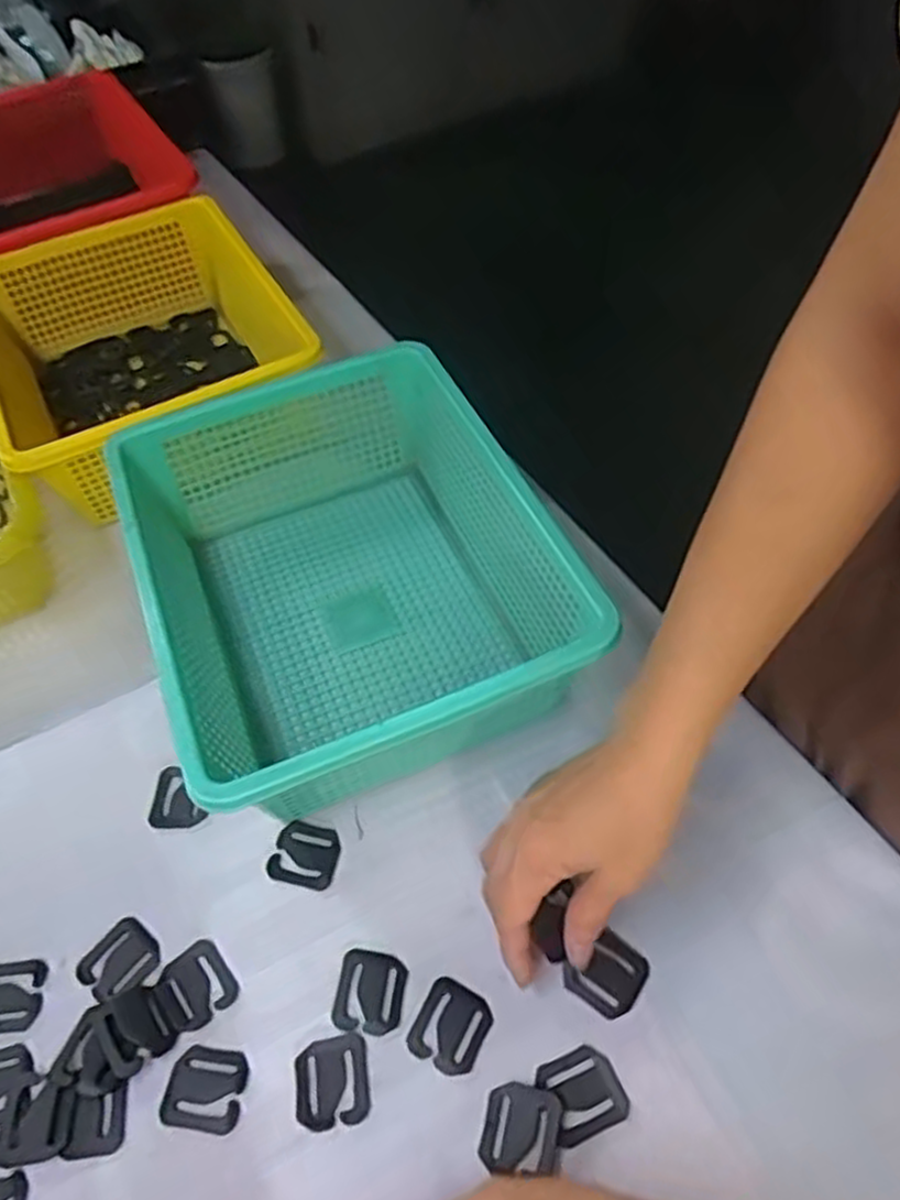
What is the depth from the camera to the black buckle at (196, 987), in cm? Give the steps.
Opposite edges: (164, 1019), (230, 968)
Real size across the line of sight ≈ 4.4 cm
Size in the image = sqrt((230 - 164)^2 + (1019 - 968)^2) = 83 px
Focal length ≈ 810 px
Distance = focal length * real size / size in the image = 810 * 4.4 / 83 = 42.9 cm
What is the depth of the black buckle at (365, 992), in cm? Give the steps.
Opposite edges: (377, 951), (363, 1032)
Real size across the line of sight ≈ 4.3 cm
Size in the image = sqrt((377 - 363)^2 + (1032 - 951)^2) = 82 px
Distance = focal length * real size / size in the image = 810 * 4.3 / 82 = 42.5 cm
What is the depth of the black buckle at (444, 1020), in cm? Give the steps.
Opposite edges: (472, 991), (434, 1067)
Real size across the line of sight ≈ 4.3 cm
Size in the image = sqrt((472 - 434)^2 + (1067 - 991)^2) = 85 px
Distance = focal length * real size / size in the image = 810 * 4.3 / 85 = 41.0 cm
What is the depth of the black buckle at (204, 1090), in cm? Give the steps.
Opposite edges: (213, 1047), (197, 1132)
Real size across the line of sight ≈ 4.3 cm
Size in the image = sqrt((213 - 197)^2 + (1132 - 1047)^2) = 86 px
Distance = focal length * real size / size in the image = 810 * 4.3 / 86 = 40.5 cm
